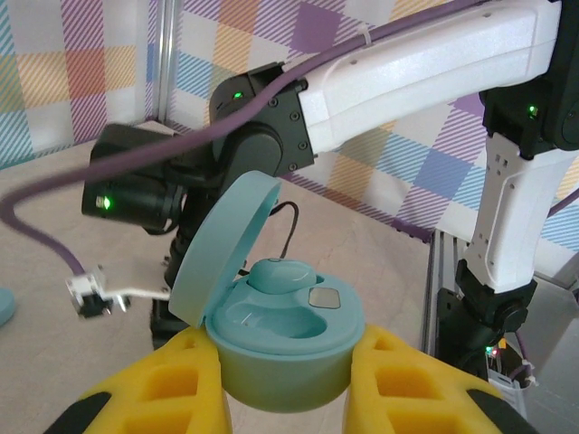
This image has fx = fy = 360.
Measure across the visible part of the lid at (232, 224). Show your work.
Actual size ~ 4.2 cm
Edges: (182, 319), (260, 172)
Apparent size = sqrt((260 - 182)**2 + (319 - 172)**2) = 166 px
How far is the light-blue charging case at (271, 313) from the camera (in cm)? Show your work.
Actual size ~ 4.9 cm
Edges: (206, 218), (330, 400)
Apparent size = sqrt((330 - 206)**2 + (400 - 218)**2) = 220 px
Depth = focal length * actual size / apparent size = 360 * 4.9 / 220 = 8.0 cm
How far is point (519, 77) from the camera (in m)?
0.249
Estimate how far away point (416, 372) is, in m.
0.068
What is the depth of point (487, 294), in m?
0.435
